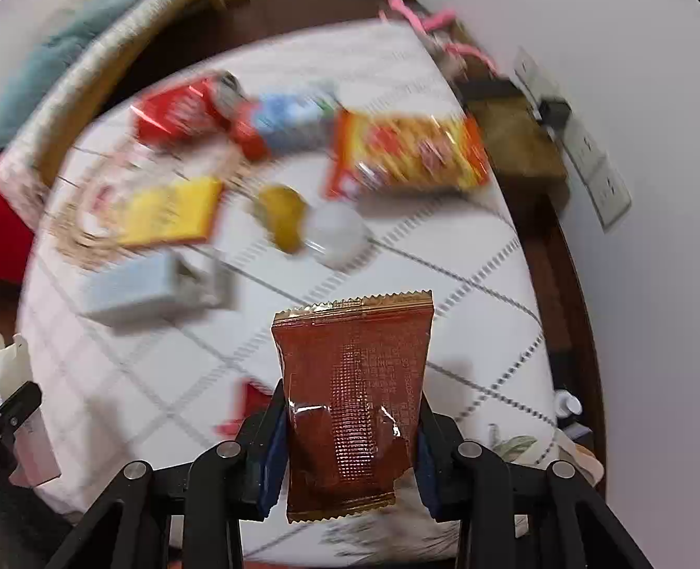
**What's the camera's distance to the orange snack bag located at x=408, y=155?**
7.8 inches

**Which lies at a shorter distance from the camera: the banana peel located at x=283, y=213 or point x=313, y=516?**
point x=313, y=516

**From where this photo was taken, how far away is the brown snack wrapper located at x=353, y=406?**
3.6 inches

